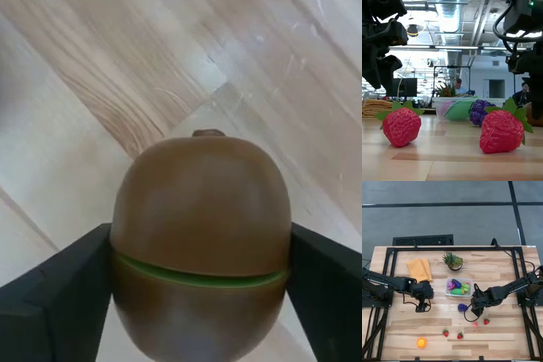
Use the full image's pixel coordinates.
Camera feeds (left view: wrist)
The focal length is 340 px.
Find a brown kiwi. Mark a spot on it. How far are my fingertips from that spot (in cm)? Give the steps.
Where the fingertips would meet: at (197, 235), depth ≈ 10.9 cm
Brown kiwi: at (201, 252), depth ≈ 7.9 cm
Forward = object depth - fingertip depth = 7.9 - 10.9 = -3.0 cm
Right of the fingertips ≈ -0.2 cm
Down from the fingertips ≈ -0.1 cm
Distance = sqrt(forward^2 + right^2 + down^2) = sqrt((-3.0)^2 + (-0.2)^2 + (-0.1)^2) = 3.0 cm
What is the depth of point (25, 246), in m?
0.130
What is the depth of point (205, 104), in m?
0.121
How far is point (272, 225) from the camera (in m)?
0.083
